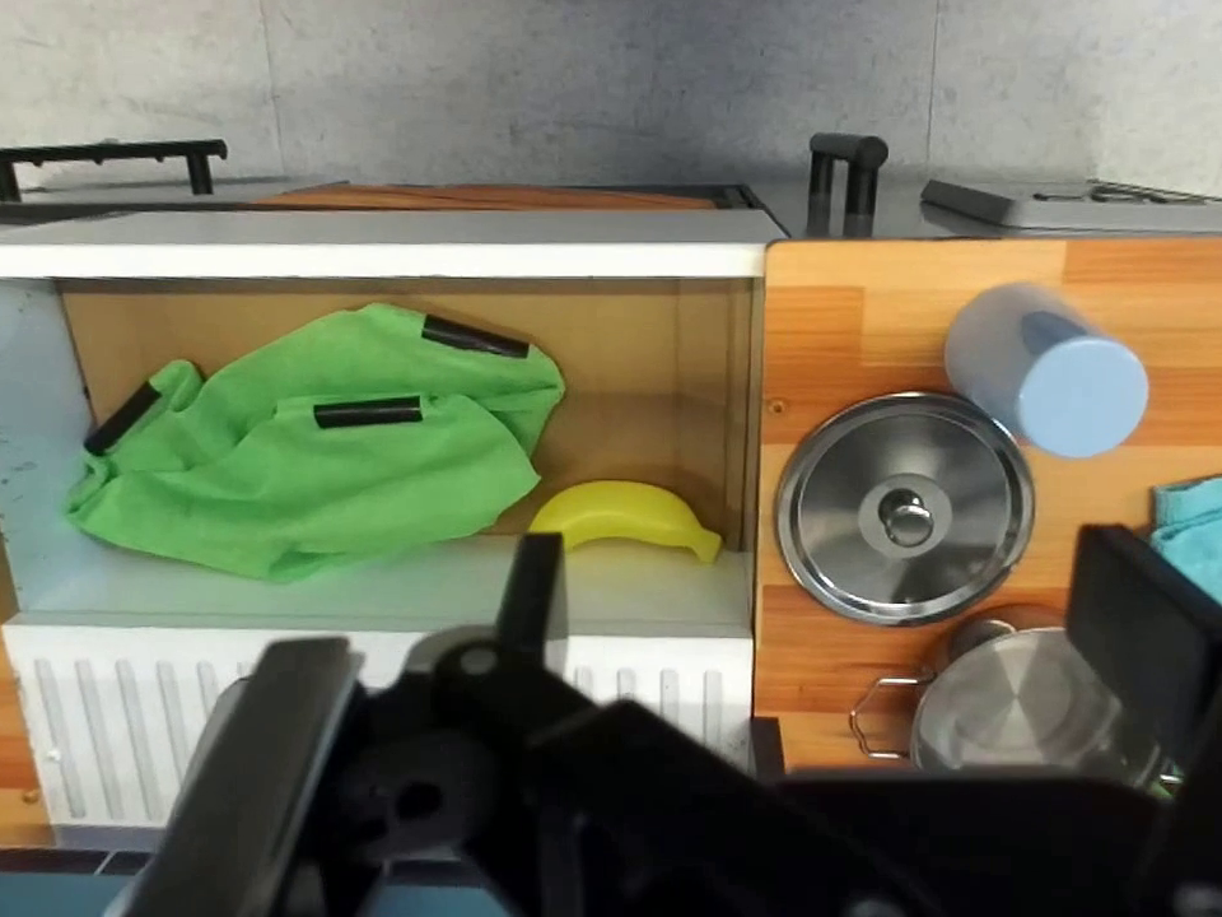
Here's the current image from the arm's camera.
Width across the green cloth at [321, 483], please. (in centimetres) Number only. 11.3
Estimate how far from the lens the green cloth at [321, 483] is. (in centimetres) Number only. 44.9
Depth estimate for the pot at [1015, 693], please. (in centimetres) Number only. 37.0
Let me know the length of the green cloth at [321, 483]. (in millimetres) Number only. 254
